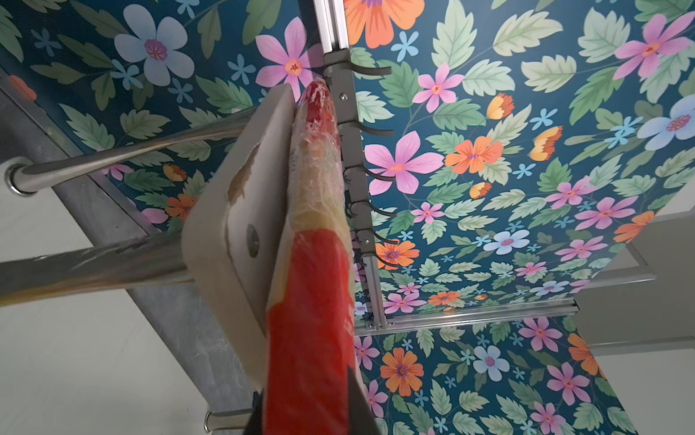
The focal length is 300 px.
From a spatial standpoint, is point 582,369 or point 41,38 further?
point 582,369

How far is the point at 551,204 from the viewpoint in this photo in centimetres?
59.8

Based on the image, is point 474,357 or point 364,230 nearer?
point 364,230

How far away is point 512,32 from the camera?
367 mm

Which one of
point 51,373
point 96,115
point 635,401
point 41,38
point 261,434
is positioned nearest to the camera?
point 261,434

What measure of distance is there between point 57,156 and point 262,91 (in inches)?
11.40

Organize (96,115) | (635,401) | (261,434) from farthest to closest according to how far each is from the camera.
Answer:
1. (635,401)
2. (96,115)
3. (261,434)

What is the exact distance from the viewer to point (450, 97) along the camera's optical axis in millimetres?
421

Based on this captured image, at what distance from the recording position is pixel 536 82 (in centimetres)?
41.6

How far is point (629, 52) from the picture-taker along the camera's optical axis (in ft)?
1.306

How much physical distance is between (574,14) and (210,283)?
456 millimetres

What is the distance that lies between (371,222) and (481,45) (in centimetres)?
29.3

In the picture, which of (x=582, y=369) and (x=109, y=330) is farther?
(x=582, y=369)

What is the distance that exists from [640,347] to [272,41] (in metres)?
1.156

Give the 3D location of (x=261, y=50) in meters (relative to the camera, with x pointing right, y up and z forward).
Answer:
(-0.106, 0.189, 0.350)

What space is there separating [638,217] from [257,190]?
783mm

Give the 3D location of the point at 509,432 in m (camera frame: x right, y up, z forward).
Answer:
(0.388, -0.487, 0.798)

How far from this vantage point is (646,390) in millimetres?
847

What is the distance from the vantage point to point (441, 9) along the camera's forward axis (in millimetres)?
341

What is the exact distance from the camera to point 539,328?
0.929m

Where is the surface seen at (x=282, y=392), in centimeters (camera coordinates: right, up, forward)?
(-1.3, -3.3, 6.0)

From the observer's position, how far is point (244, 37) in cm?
33.7

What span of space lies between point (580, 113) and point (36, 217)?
67.6 centimetres
